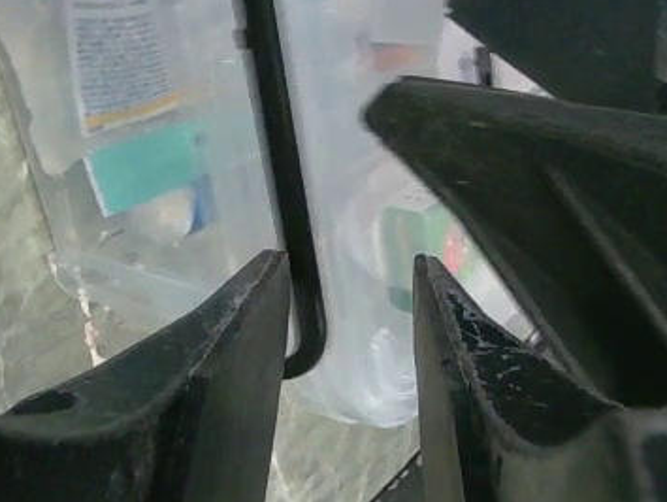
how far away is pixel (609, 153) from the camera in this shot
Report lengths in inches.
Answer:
Somewhere near 5in.
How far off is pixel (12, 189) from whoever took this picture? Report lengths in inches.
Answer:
It's roughly 9in from the lens.
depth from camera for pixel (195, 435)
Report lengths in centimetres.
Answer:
Roughly 7cm.
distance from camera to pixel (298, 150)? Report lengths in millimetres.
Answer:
That's 148mm.
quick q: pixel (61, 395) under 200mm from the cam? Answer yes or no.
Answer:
Yes
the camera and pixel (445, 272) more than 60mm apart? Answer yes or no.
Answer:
Yes
